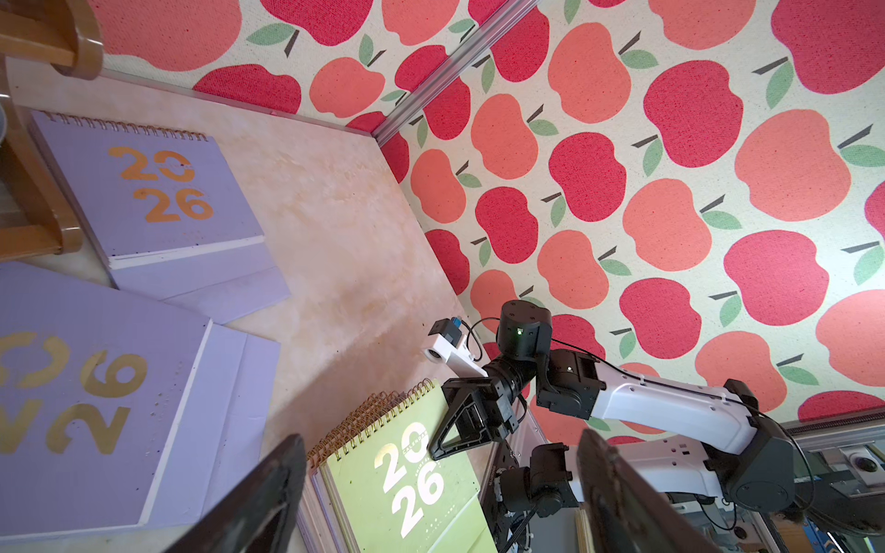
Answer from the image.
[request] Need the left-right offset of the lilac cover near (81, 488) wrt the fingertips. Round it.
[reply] Centering the tool tip on the lilac cover near (81, 488) calls for a sideways translation of 23cm left.
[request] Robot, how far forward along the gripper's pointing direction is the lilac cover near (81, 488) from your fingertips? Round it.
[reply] The approach depth from the fingertips to the lilac cover near (81, 488) is about 6cm.
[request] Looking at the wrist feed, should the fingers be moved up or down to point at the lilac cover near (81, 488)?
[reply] Per the wrist feed, pointing the jaws at the lilac cover near (81, 488) needs a move down.
